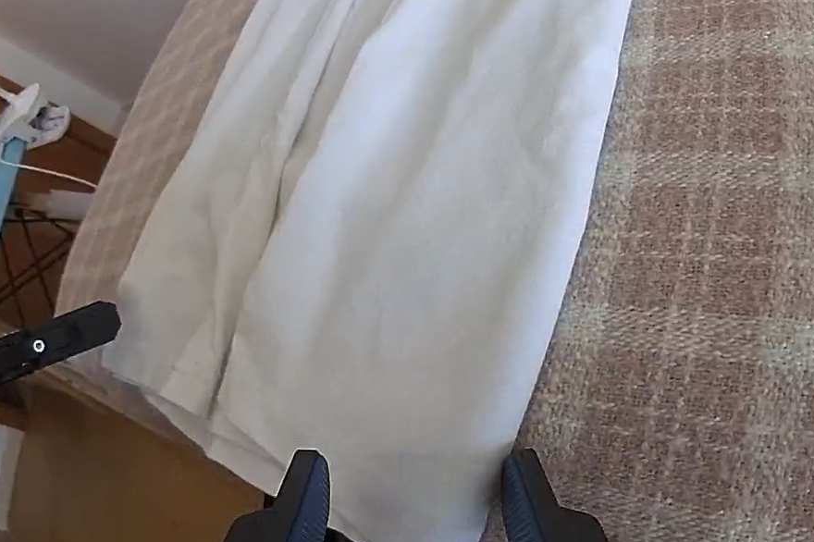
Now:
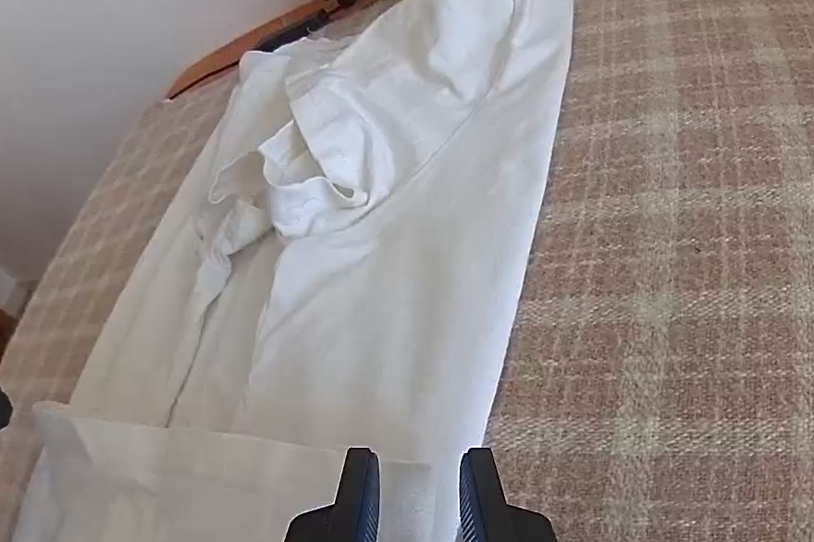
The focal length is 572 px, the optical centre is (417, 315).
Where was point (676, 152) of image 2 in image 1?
out of view
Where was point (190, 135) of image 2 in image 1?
out of view
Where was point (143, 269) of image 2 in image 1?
out of view
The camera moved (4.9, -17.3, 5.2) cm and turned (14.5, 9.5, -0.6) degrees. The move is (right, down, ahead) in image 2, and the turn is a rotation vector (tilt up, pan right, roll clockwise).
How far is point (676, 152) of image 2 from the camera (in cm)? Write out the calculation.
Same point in image 1: out of view, so can't triangulate
Depth ≈ 18.0 cm
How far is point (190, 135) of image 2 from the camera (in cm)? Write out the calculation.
Same point in image 1: out of view, so can't triangulate
Depth ≈ 40.9 cm
